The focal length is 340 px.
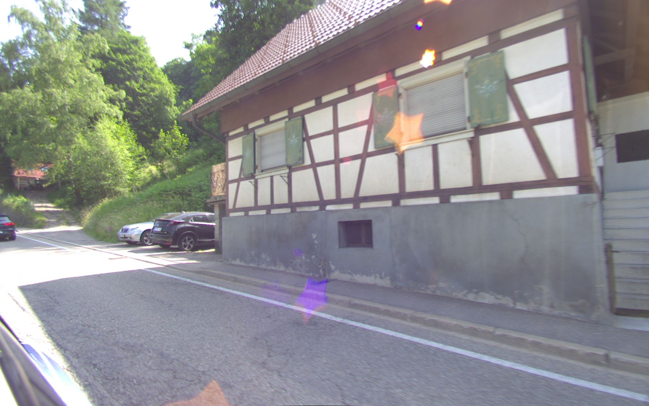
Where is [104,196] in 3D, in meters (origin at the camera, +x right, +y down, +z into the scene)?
(-23.66, -0.57, 37.08)

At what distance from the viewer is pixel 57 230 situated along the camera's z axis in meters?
27.6

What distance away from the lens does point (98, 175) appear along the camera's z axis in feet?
101

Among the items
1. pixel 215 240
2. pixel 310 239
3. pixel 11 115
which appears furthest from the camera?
pixel 11 115

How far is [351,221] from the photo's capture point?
6.36 m

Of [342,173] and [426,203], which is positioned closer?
[426,203]

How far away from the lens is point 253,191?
27.8 feet

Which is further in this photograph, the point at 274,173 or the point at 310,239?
the point at 274,173

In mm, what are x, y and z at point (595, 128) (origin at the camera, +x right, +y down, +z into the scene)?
(3447, -895, 4220)

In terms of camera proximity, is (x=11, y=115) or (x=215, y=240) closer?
(x=215, y=240)

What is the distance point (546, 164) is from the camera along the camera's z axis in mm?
4454

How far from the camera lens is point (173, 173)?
39845 mm

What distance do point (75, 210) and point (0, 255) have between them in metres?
29.5

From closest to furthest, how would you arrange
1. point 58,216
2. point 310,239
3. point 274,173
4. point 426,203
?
point 426,203 → point 310,239 → point 274,173 → point 58,216

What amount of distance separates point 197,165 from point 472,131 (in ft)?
115

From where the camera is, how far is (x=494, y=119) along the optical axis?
481cm

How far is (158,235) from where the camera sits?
12513 mm

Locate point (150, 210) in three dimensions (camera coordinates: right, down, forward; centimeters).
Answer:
(-896, 45, 1789)

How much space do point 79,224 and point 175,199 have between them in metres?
16.4

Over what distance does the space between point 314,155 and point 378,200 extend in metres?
1.85

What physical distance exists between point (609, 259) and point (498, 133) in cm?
202

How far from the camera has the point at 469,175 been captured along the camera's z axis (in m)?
5.07

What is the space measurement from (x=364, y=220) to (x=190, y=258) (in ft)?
26.5
